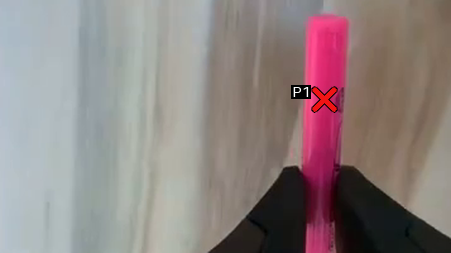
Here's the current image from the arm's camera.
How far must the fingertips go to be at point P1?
28 mm

